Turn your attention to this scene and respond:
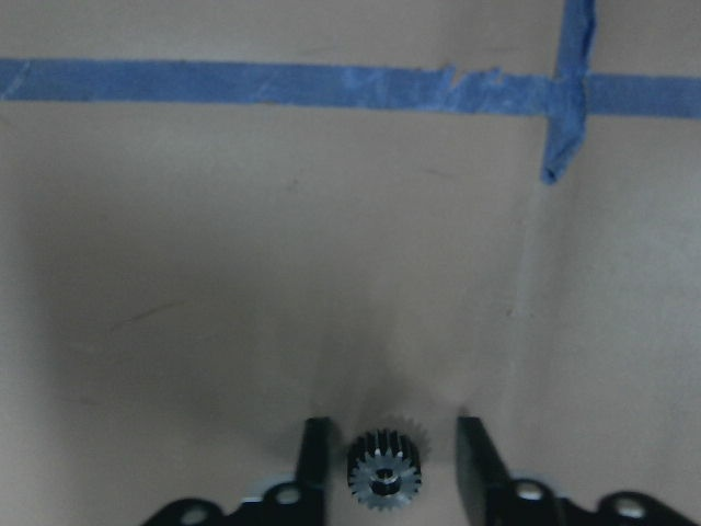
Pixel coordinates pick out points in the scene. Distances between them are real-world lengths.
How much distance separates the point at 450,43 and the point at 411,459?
4.51 inches

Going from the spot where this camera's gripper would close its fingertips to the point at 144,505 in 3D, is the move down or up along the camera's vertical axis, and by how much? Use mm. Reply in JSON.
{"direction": "down", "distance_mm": 20}

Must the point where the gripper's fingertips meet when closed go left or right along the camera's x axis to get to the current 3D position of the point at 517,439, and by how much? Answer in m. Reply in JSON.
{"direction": "right", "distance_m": 0.038}

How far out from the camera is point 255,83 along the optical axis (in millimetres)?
127

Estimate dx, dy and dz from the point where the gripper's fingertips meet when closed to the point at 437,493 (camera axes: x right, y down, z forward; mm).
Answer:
(14, 16, 2)

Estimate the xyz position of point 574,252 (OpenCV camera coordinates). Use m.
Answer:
(0.061, -0.003, 0.140)

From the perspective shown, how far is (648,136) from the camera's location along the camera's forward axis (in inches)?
5.16

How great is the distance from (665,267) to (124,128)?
5.92 inches

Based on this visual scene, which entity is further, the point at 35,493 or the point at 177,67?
the point at 35,493

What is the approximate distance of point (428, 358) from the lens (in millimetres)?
149

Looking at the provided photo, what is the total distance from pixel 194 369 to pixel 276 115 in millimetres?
77

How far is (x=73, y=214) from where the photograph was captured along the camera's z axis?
0.449 feet

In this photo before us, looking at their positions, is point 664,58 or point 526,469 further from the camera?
point 526,469

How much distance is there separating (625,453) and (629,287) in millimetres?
55

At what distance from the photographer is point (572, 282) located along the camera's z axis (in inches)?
5.59

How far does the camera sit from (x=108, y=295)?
0.143 meters

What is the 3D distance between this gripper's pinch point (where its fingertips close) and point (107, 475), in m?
0.091

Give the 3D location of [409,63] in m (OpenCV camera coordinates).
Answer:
(0.014, -0.050, 0.126)

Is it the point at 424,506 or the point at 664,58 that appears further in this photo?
the point at 424,506

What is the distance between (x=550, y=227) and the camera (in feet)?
0.452

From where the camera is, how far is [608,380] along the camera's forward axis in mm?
151

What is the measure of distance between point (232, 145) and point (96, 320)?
0.065m

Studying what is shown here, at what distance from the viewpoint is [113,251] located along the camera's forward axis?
14.0 centimetres

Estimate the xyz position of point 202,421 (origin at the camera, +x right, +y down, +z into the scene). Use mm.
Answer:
(-46, 48, 155)

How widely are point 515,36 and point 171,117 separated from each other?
0.290 feet
